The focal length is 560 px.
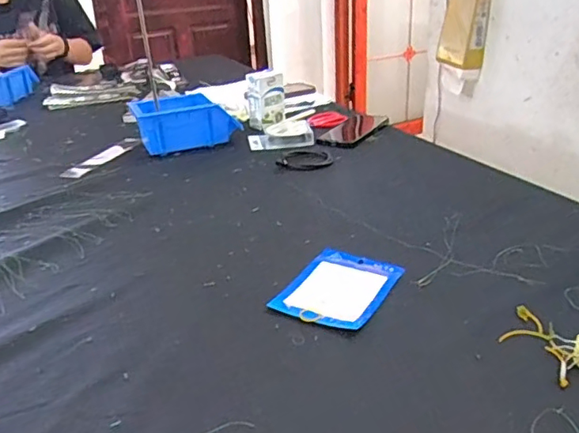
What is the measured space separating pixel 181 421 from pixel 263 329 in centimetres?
12.6

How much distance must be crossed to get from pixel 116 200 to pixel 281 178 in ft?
0.799

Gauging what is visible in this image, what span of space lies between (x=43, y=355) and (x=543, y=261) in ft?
1.678

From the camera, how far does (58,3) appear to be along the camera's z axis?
171.9cm

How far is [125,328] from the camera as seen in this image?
0.534 meters

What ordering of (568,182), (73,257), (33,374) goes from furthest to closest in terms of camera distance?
(568,182)
(73,257)
(33,374)

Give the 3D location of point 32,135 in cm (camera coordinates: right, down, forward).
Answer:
(-51.3, -16.2, 111.1)

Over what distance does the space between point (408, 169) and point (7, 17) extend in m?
1.386

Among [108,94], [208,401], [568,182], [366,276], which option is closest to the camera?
[208,401]

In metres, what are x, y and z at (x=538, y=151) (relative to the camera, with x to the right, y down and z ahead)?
(0.704, -0.185, 1.577)

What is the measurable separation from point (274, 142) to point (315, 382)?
2.004 ft

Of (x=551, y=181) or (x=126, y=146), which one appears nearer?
(x=126, y=146)

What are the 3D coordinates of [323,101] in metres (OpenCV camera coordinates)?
(0.074, -0.246, 1.190)

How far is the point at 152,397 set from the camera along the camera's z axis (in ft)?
1.476

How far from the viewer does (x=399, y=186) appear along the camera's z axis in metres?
0.809

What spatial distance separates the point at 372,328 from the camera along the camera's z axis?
0.522 m

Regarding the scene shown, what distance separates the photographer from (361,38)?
8.454 ft

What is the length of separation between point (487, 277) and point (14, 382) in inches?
18.43

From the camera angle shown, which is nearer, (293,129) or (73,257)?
(73,257)

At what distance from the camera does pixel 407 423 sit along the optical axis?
16.65 inches

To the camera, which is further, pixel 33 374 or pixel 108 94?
pixel 108 94

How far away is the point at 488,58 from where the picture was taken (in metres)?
1.680

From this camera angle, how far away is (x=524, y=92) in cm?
158.9
